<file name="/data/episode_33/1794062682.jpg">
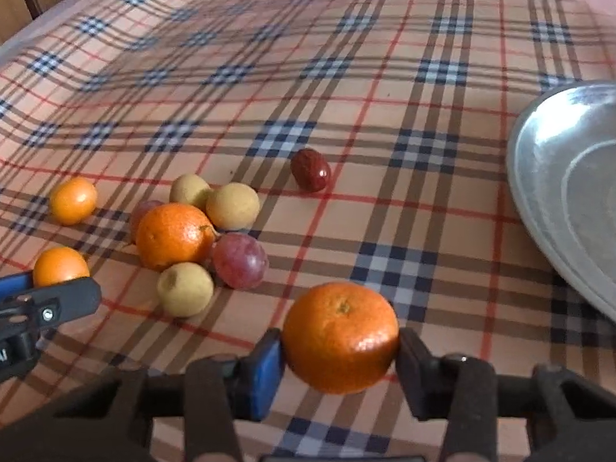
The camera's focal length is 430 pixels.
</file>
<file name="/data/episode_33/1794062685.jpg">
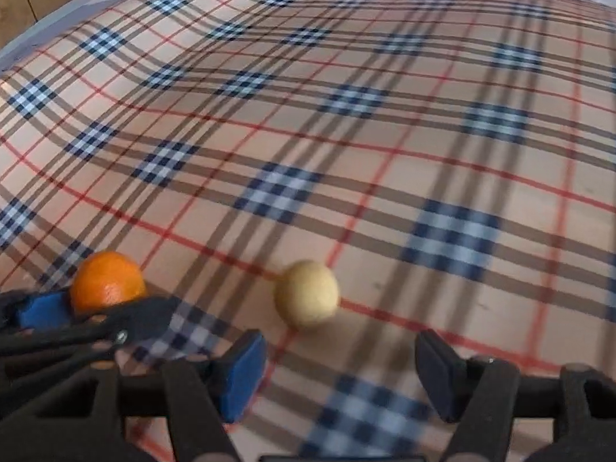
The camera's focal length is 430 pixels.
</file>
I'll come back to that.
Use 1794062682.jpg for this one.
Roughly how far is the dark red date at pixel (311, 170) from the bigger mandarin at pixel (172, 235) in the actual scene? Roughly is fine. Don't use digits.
Nine centimetres.
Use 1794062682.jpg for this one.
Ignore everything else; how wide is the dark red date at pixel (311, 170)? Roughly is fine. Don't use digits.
Two centimetres.
